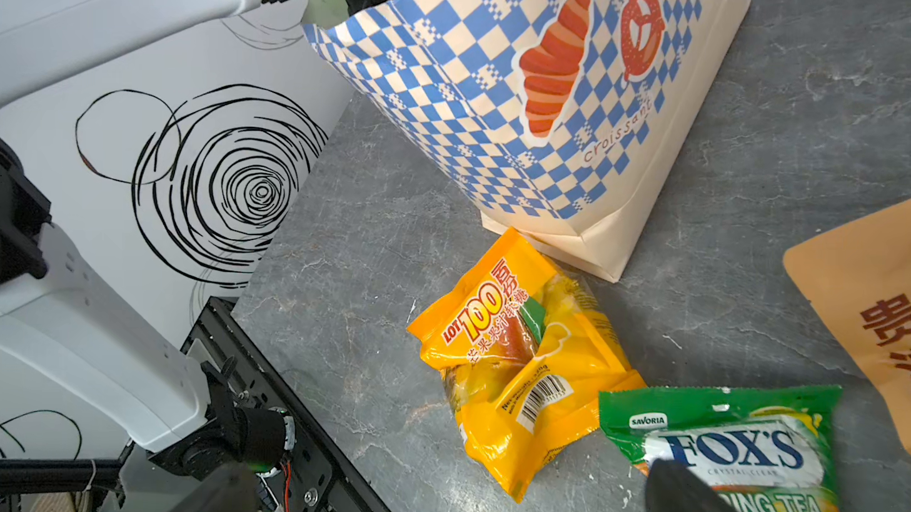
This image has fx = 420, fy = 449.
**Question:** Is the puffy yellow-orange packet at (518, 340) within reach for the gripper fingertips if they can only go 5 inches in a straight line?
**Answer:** no

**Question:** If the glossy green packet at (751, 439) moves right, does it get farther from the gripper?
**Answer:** yes

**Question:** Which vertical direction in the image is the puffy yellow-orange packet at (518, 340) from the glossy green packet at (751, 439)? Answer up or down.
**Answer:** up

